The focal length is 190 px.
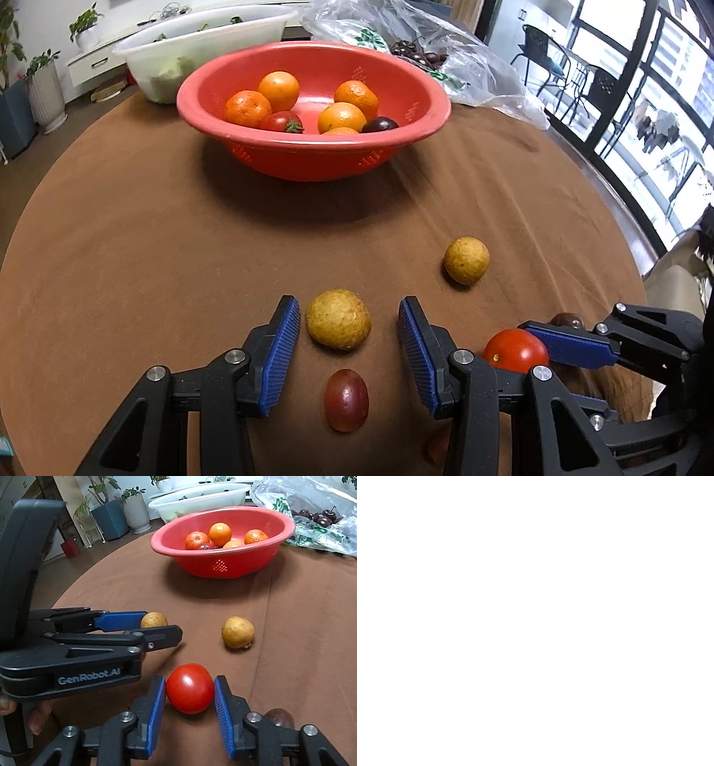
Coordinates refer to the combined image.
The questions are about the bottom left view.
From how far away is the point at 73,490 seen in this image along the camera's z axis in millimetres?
2082

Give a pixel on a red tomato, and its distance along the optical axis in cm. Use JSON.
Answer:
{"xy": [190, 687], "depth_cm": 10.6}

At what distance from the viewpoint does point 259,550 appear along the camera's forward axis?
172mm

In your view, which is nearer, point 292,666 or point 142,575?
point 292,666

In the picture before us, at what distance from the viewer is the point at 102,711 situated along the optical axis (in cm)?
15.0

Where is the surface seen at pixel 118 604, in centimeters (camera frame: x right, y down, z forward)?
(-8.4, -2.4, 26.2)

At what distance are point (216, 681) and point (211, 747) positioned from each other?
0.048 m

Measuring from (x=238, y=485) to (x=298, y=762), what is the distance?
0.518 meters

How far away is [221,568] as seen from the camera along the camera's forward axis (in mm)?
199

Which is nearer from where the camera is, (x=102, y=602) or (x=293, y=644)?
(x=293, y=644)

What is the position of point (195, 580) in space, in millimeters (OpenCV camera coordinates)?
(22, -53, 246)

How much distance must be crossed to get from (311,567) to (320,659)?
14.6cm

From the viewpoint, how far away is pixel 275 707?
0.368 feet

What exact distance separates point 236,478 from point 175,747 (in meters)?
2.285

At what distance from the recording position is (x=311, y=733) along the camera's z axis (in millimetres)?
55

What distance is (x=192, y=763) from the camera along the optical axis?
0.102 metres

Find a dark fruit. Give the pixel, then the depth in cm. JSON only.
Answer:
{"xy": [279, 718], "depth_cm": 8.9}

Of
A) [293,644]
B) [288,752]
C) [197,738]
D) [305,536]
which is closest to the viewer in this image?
[288,752]

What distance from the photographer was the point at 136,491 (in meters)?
1.843
